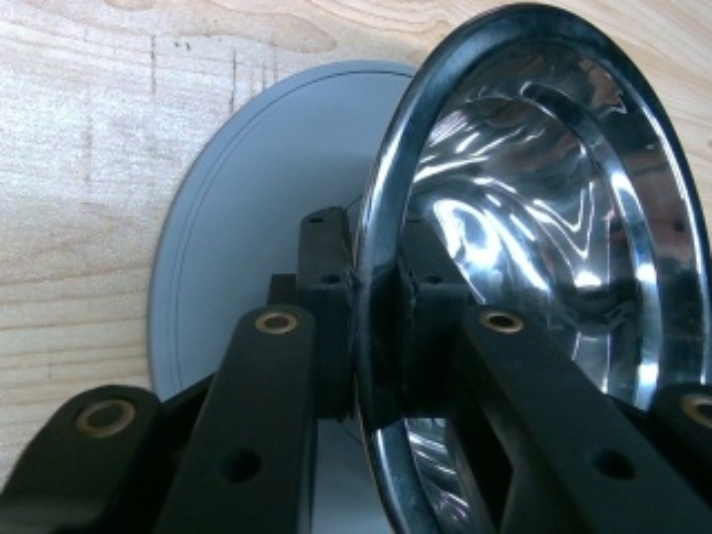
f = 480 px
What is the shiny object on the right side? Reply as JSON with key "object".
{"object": "metal bowl"}
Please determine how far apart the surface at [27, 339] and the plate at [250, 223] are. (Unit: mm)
The surface at [27, 339] and the plate at [250, 223] sit about 55 millimeters from each other.
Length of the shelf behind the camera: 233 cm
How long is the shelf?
The shelf is 233 cm long.
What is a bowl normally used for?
Holding food or mixing ingredients
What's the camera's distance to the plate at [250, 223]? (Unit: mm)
The camera sees the plate at [250, 223] at a depth of 121 millimeters.
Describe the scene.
A black robotic gripper is pinching the rim of a shiny metal bowl, which is tilted on its side. Behind it, a round grey plate-like object rests on a light wood-grain surface.
